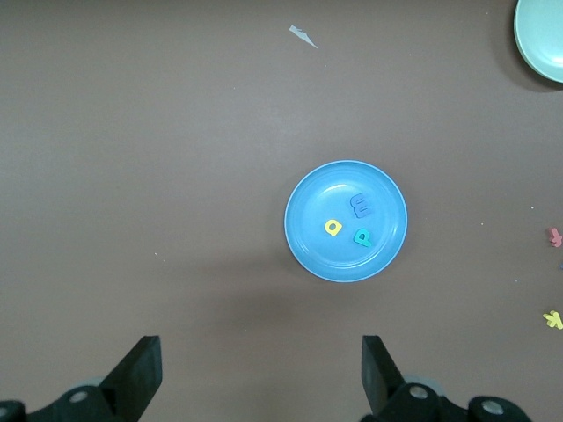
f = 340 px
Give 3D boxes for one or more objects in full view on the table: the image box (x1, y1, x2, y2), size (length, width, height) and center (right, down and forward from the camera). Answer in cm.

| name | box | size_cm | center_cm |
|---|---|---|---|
| blue plate | [284, 161, 407, 282] | [19.2, 19.1, 2.1] | [10.5, 1.7, 56.0] |

